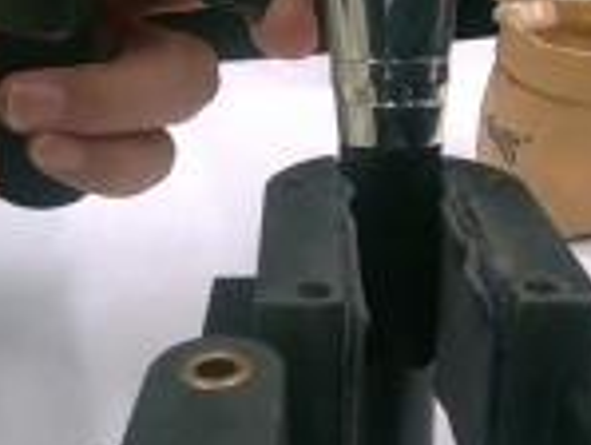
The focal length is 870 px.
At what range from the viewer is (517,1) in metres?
0.331

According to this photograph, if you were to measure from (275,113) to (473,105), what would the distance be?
0.347 feet

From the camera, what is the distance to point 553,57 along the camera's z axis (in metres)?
0.304

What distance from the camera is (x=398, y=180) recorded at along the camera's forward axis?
0.084 meters

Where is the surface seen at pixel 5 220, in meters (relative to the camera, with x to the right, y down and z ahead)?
(-0.116, -0.001, 0.349)

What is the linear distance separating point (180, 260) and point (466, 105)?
20.2 centimetres

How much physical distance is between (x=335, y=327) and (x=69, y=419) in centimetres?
20.2

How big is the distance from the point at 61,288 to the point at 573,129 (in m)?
0.193

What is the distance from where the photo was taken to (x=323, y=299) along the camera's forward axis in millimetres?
65

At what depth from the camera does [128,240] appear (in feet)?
1.103

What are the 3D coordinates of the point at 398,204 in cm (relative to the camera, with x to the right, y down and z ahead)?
(1.0, -0.2, 8.5)

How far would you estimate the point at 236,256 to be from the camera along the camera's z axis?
1.064 feet

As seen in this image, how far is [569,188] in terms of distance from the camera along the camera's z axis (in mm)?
321

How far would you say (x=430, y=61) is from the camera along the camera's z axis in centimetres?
8.1

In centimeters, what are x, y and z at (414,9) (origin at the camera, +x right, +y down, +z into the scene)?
(1.1, -2.0, 8.0)

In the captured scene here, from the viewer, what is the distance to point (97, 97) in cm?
19.1
